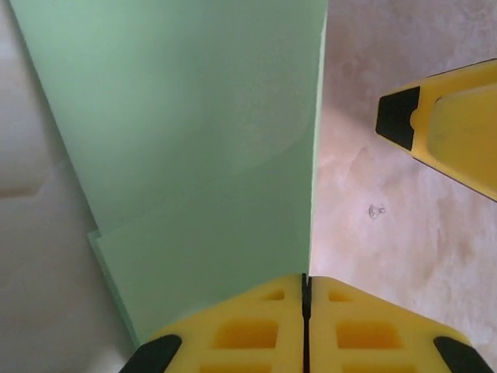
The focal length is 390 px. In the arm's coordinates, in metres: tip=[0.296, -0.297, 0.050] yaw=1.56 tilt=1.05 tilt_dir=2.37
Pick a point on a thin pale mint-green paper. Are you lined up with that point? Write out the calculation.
Thin pale mint-green paper: at (171, 28)
Spot straight below the gripper: (220, 285)
Offset right in the image: about -0.025 m
Offset up in the image: about 0.072 m
Image right, in the arm's axes = (cos(yaw), sin(yaw)) = (cos(1.56), sin(1.56)) = (0.011, 1.000)
Image up, in the arm's axes = (-sin(yaw), cos(yaw)) = (-1.000, 0.011)
Move = offset right * image right + offset up * image up = -0.025 * (0.011, 1.000) + 0.072 * (-1.000, 0.011) = (-0.072, -0.024) m
New position = tip + move = (0.296, -0.297) + (-0.072, -0.024) = (0.224, -0.321) m
Length of the move = sqrt((-0.072)^2 + (-0.024)^2) = 0.076 m
Lined up (within 0.02 m)? 0.076 >= 0.02, so no
